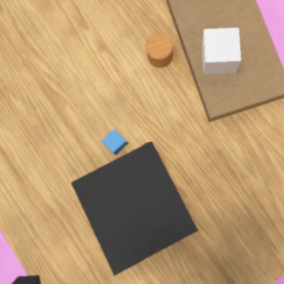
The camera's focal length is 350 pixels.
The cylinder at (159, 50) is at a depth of 18 in.
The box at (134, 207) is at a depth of 17 in.
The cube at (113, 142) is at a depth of 17 in.
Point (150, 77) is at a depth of 19 in.
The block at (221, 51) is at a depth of 16 in.
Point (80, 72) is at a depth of 19 in.
